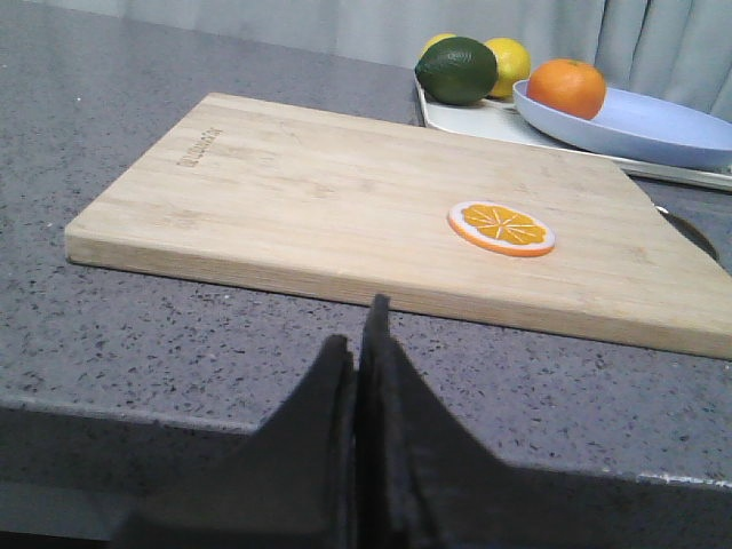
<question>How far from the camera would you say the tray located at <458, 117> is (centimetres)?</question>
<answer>56.7 cm</answer>
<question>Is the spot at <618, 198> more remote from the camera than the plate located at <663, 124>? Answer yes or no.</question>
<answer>No</answer>
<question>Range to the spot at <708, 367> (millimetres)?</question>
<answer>256 mm</answer>
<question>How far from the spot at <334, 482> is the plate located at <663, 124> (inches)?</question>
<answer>26.1 in</answer>
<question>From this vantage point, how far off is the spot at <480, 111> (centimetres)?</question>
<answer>60.2 cm</answer>
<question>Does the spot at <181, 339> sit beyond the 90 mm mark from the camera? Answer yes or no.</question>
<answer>Yes</answer>
